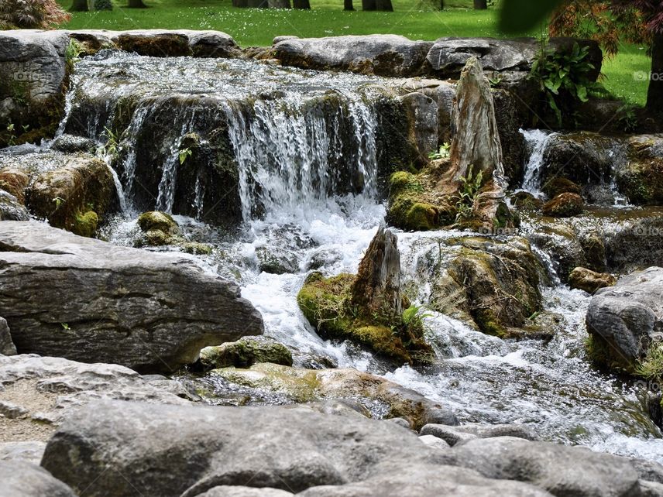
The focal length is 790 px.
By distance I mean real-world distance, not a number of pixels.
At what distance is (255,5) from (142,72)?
1667 cm

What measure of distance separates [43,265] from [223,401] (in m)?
2.09

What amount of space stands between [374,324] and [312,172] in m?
5.59

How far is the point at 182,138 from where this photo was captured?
1402cm

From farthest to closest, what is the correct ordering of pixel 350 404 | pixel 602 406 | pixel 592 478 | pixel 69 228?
pixel 69 228, pixel 602 406, pixel 350 404, pixel 592 478

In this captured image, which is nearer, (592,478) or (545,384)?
(592,478)

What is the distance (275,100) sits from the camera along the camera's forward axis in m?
15.3

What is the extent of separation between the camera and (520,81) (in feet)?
60.5

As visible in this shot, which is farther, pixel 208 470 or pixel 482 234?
pixel 482 234

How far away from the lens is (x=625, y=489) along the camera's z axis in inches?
139

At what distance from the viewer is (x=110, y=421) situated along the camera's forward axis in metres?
3.70

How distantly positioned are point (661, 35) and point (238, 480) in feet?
53.5

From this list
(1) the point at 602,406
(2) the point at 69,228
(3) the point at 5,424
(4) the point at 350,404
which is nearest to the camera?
(3) the point at 5,424

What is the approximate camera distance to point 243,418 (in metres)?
3.81

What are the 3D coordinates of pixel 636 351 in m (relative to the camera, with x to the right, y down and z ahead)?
(3.77, 1.27, 9.80)

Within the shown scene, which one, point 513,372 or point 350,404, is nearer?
point 350,404

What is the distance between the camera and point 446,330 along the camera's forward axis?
35.0 feet

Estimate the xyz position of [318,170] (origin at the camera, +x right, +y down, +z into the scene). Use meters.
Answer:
(-0.25, -1.50, 15.24)

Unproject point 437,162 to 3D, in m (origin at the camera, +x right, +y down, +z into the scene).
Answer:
(1.97, -1.60, 14.62)

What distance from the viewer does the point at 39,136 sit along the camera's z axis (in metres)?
15.0

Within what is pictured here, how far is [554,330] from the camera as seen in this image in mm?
11161

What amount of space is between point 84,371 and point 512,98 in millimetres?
13776

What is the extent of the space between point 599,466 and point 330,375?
5184 mm
